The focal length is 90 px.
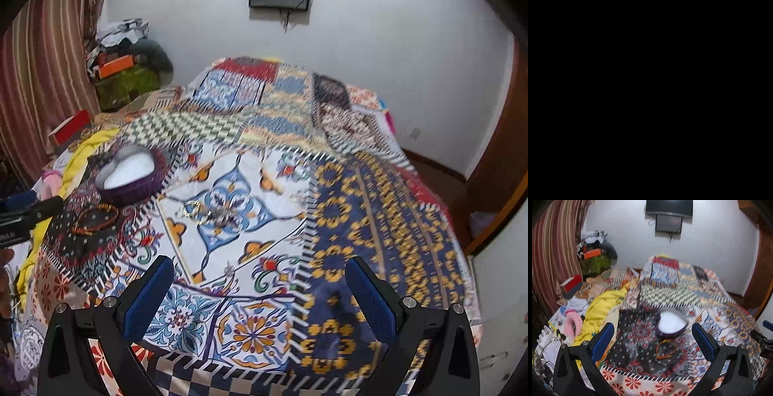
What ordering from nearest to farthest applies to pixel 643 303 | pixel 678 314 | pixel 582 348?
pixel 582 348
pixel 678 314
pixel 643 303

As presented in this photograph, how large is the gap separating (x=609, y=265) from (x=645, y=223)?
102.9cm

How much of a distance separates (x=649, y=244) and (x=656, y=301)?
1.343 m

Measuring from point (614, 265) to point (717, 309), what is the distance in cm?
182.2

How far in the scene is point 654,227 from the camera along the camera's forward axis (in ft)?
3.856

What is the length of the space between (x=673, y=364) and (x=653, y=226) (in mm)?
1626

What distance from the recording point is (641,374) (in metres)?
0.154

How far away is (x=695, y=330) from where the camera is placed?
0.097 metres

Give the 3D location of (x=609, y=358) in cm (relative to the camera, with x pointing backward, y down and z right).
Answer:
(-18.6, 16.1, -11.6)

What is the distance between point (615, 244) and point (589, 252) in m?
0.536

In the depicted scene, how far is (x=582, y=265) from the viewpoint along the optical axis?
3.909 feet

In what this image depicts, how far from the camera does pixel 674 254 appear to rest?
140.6cm

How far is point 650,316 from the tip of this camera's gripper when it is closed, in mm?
172

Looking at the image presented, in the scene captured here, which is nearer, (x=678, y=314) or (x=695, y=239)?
(x=678, y=314)

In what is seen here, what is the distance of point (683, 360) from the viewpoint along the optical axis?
180mm

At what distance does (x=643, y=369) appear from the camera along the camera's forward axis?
0.164 metres

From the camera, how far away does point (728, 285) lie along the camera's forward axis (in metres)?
1.518

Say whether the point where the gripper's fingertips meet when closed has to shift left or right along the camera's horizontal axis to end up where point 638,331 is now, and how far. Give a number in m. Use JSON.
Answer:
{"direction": "left", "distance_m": 0.041}

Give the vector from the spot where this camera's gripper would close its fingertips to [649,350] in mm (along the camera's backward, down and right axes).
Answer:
(-74, 100, -9)

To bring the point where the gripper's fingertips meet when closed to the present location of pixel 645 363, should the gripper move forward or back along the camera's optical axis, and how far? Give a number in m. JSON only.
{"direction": "forward", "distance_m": 0.047}

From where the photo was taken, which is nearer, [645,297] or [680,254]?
[645,297]

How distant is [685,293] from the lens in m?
0.388

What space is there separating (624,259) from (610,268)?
1.232ft

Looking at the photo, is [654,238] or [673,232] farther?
[654,238]

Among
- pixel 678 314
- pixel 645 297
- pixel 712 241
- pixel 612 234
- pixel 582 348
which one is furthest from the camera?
pixel 612 234

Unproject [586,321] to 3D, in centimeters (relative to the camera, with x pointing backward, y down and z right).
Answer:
(-35.3, 11.9, -32.3)

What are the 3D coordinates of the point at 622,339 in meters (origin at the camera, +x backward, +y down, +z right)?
(-0.228, 0.117, -0.084)
